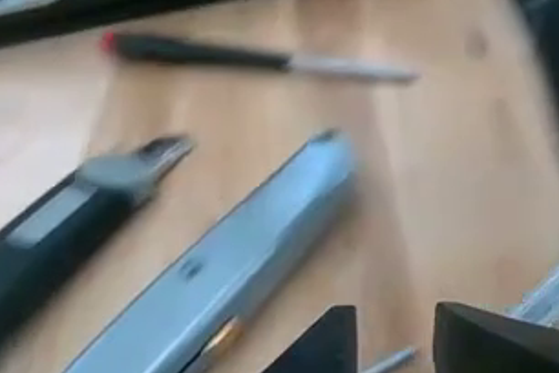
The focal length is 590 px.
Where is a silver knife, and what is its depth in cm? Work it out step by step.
Location: (192, 306)
Opposite edges: (162, 273), (224, 335)
Span in pixels = sqrt((224 - 162)**2 + (335 - 273)**2) = 88 px
Actual span ~ 2.9 cm
Distance = focal length * actual span / span in pixels = 590 * 2.9 / 88 = 19.4 cm
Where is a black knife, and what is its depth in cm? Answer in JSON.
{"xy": [2, 280], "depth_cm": 19.7}
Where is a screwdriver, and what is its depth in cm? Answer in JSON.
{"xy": [247, 61], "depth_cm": 28.8}
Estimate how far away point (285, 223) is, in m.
0.197
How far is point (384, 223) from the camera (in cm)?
21.2
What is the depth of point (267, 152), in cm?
24.8
